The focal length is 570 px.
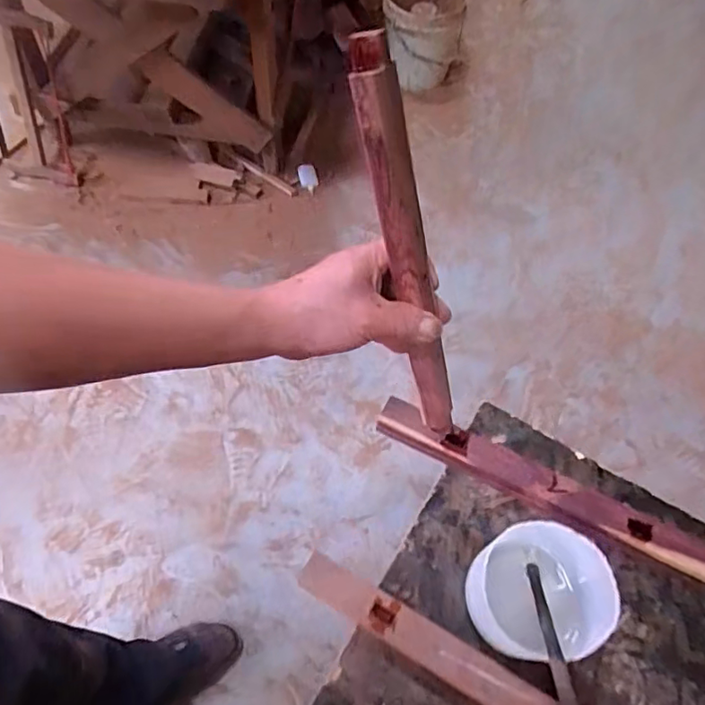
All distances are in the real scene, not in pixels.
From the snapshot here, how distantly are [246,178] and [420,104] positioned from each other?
0.611 m

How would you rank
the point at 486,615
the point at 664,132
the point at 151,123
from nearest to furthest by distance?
the point at 486,615 < the point at 151,123 < the point at 664,132

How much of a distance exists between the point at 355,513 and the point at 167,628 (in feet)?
1.430

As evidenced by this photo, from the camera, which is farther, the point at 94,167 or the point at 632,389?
the point at 94,167

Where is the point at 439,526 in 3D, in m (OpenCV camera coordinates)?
(0.082, 0.162, 0.534)

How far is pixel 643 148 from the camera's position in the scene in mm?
1749

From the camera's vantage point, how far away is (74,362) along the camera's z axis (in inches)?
13.52

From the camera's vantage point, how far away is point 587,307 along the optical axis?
1.540 m

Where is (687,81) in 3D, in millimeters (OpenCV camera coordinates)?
(1147, -929, 1960)

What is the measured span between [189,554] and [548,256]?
1204 millimetres

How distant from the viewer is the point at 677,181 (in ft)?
5.655

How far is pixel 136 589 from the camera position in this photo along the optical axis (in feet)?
3.808

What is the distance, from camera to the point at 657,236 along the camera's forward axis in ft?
5.387

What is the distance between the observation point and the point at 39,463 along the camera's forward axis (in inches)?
49.83

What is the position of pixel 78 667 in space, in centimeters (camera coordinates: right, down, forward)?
(-31.2, 36.0, 65.3)

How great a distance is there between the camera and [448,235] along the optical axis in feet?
5.347

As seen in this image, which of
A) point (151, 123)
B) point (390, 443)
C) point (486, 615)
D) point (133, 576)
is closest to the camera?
point (486, 615)

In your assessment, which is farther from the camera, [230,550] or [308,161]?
[308,161]

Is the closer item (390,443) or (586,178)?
(390,443)

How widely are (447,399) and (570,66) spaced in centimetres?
192.7

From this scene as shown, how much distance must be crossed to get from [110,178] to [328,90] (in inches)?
27.77

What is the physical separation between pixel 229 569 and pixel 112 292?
97.9cm

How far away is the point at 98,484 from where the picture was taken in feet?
4.139
